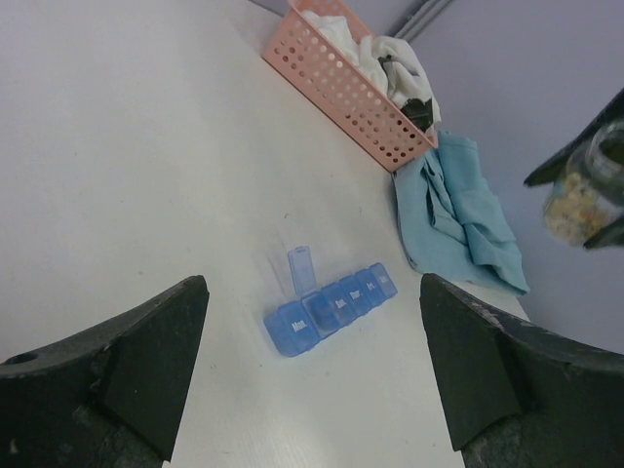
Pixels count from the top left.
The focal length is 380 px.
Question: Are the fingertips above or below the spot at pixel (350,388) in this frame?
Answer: Above.

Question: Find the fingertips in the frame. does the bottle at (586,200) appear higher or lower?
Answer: Higher.

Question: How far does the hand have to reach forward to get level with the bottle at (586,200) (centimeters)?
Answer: 8.5 centimeters.

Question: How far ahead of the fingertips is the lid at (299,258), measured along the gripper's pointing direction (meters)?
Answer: 0.108 meters.

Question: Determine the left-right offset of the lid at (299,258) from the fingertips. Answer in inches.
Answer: Left by 0.5 inches.

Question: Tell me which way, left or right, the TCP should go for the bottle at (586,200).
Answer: Right.

